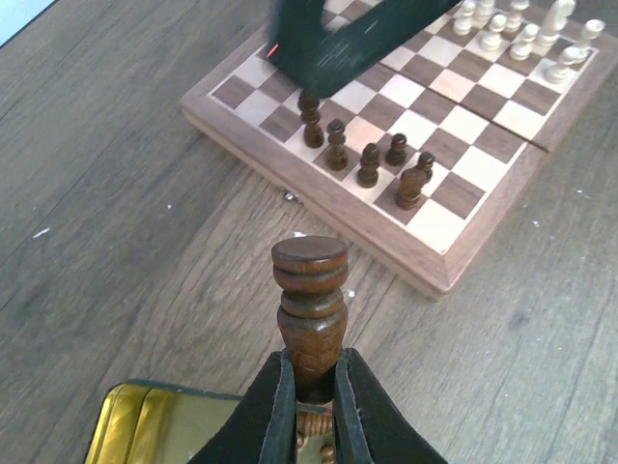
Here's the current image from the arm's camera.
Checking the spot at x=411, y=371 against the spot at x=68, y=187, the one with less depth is the spot at x=411, y=371.
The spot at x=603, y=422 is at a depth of 239 mm.
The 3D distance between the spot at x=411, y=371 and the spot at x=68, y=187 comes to 344 mm.
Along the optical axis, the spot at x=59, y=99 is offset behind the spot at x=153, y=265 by 88 mm.
